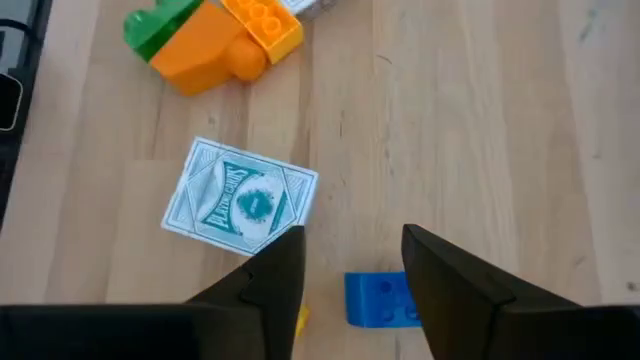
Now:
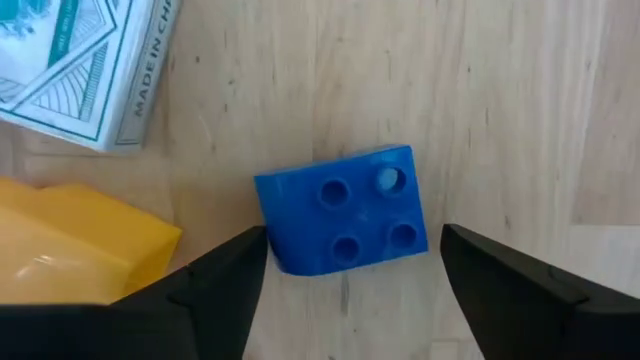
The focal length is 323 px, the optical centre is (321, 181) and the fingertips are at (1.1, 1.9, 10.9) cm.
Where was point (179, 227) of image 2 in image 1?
[307, 308]
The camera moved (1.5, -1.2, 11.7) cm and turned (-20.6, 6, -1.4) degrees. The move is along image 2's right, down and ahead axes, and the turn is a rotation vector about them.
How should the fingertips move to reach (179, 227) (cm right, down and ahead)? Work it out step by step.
Same point in image 1: (307, 308)
Lens distortion: small
Without the rotation = (307, 308) rotated by (20.6, -6, 1.4) degrees = (273, 186)
Shift in x = 273 - 179 = 94 px
Pixels from centre = 273 - 321 = -48 px
Depth = (focal length * move right - pixels from centre * move ahead) / shift = (323 * 1.5 - (-48) * 11.7) / 94 = (484.5 - (-561.6)) / 94 = 1046.1 / 94 = 11.1 cm
Right of the camera = (x - centre x) * depth / focal length = (179 - 321) * 11.1 / 323 = -4.9 cm
Down from the camera = (y - centre y) * depth / focal length = (227 - 181) * 11.1 / 323 = 1.6 cm
From the fingertips = (right, down, depth) - fingertips = (-4.9, 1.6, 11.1) - (1.1, 1.9, 10.9) = (-6.0, -0.3, 0.2) cm
If I closed now, would that point be between the fingertips? no
